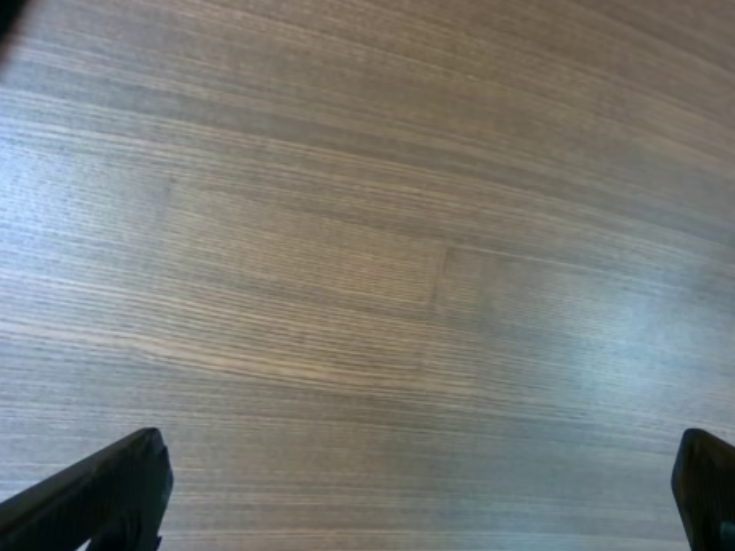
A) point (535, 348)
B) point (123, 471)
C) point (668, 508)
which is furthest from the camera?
point (668, 508)

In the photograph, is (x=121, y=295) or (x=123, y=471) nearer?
(x=123, y=471)

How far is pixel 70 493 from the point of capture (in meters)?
0.07

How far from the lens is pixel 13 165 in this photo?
28.5cm

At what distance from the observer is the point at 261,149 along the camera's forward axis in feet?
1.01

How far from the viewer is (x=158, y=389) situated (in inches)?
11.84

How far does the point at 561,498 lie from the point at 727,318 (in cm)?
19.3

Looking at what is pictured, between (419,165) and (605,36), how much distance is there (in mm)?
170

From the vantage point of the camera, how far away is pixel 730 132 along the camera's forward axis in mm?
375

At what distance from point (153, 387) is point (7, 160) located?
0.14 m

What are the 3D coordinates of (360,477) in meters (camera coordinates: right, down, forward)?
(-0.004, 0.124, 0.324)

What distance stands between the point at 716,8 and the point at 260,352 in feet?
1.37

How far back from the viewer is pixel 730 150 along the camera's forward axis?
14.80 inches

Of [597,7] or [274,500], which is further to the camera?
[597,7]

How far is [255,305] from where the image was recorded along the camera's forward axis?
0.31m

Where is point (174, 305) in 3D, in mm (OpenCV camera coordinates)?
(-105, 16, 301)

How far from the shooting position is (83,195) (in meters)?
0.29

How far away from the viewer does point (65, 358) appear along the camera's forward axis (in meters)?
0.29

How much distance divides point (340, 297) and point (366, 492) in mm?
122

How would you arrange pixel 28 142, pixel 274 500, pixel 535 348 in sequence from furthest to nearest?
pixel 535 348 → pixel 274 500 → pixel 28 142

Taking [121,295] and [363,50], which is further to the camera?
[363,50]

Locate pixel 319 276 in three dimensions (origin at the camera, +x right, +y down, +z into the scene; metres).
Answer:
(-0.027, 0.000, 0.317)

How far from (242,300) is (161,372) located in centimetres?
5.8
